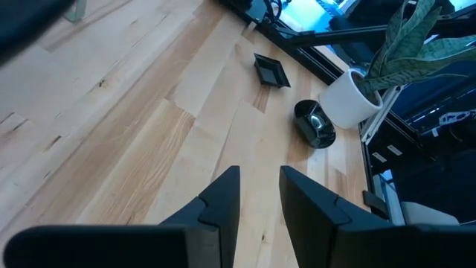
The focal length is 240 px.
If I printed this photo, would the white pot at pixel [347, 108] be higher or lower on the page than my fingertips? higher
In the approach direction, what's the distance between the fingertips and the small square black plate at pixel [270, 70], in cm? 35.3 cm
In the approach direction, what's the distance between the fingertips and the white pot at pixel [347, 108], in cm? 34.1 cm
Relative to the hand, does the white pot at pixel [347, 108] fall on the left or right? right
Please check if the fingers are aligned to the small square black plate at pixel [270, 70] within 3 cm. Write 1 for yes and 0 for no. 0
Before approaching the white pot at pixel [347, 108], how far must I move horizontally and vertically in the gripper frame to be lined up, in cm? right by 18.9 cm; down by 4.7 cm
